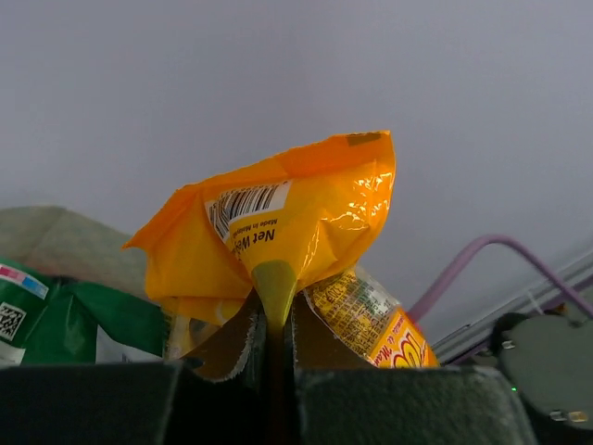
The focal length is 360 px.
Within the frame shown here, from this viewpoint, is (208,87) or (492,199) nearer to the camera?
(208,87)

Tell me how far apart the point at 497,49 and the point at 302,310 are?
0.435 m

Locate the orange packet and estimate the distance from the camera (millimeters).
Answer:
(278, 232), 125 millimeters

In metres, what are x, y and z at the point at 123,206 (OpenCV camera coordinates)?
(-0.249, -0.027, 0.500)

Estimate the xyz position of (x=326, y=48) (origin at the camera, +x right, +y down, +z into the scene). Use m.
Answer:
(0.027, -0.198, 0.403)

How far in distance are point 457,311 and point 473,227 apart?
7.05 inches

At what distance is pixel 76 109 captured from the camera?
42.4cm

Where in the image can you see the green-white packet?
[65, 320]

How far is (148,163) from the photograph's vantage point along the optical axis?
0.468 metres

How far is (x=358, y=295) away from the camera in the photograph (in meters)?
0.150

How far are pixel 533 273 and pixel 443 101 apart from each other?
36.1cm

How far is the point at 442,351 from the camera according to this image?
0.615 meters

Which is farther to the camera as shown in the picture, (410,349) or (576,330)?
(576,330)

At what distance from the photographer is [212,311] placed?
0.150 m

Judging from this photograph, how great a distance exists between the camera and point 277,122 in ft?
1.473

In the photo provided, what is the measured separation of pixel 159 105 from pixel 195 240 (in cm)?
33.9

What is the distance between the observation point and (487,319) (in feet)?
2.004

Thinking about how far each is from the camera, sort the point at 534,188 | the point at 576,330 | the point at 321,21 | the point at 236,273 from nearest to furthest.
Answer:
the point at 236,273
the point at 576,330
the point at 321,21
the point at 534,188

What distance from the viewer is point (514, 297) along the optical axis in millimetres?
628
